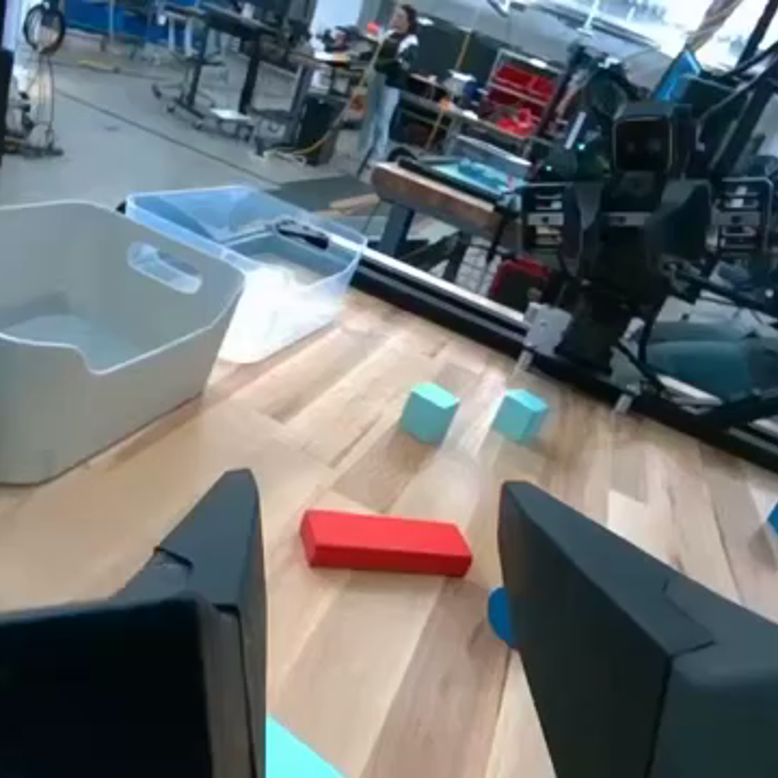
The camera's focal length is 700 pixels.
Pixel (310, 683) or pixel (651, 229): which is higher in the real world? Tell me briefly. Pixel (651, 229) is higher.
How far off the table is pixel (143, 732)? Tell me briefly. It's 18.8 centimeters up.
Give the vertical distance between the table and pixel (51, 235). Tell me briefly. Its height is 5.7 centimeters.
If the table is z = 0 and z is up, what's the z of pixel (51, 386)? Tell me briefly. Its height is 5.8 centimeters.
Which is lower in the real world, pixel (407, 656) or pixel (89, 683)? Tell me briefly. It's pixel (407, 656).
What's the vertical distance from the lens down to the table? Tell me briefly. It's 22.5 centimeters up.
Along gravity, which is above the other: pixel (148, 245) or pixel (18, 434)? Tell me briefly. Pixel (148, 245) is higher.
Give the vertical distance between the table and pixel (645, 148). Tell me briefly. Its height is 22.8 centimeters.
